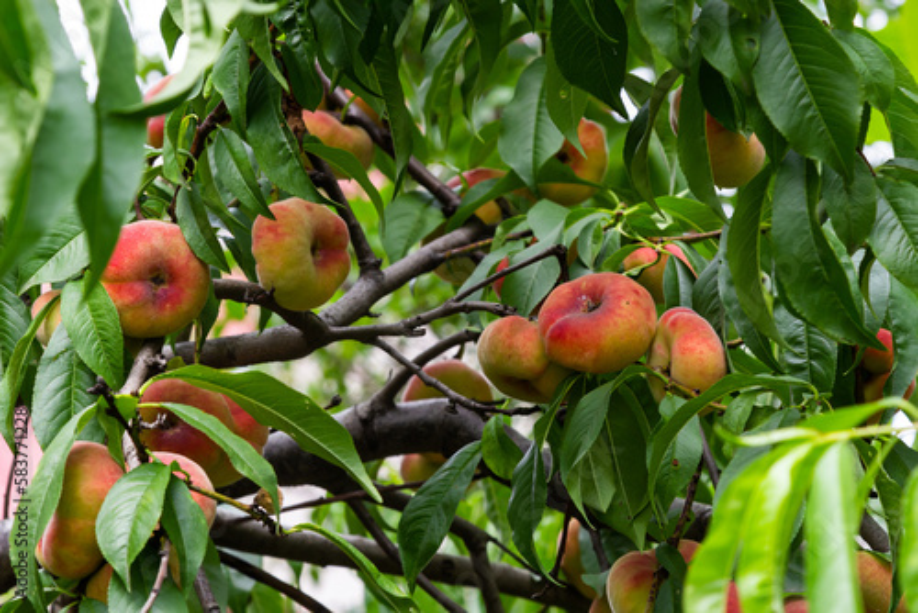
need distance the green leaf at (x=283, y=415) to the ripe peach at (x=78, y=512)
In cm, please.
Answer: 11.4 centimeters
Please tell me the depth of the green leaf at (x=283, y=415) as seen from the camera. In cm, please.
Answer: 79.5 centimeters
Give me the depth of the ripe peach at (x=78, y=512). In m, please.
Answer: 0.737 meters
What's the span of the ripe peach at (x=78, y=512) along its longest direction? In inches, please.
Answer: 2.6 inches
